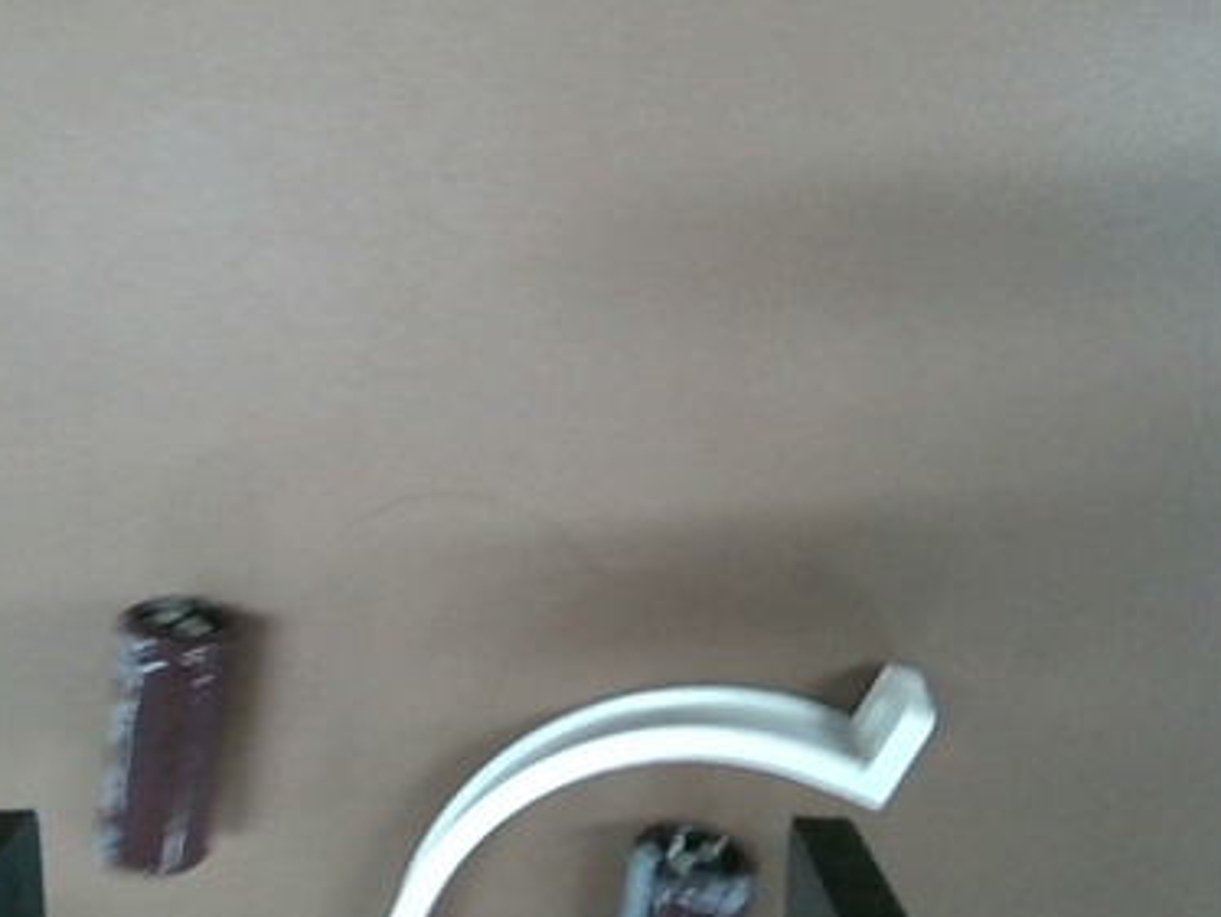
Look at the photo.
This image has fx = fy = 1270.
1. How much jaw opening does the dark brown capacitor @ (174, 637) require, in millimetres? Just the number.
25
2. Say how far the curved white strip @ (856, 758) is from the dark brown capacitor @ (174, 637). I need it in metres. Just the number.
0.162
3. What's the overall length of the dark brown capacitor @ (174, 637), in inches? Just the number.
2.6
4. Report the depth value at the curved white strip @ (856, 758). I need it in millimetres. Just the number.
290
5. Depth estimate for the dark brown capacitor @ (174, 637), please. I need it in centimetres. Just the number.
30.2
